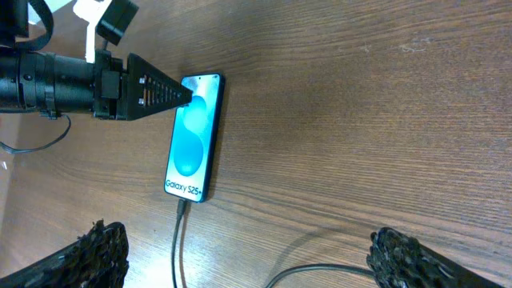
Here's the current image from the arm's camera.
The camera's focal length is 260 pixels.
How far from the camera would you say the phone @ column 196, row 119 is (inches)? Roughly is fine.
13
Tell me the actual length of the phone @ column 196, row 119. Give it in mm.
157
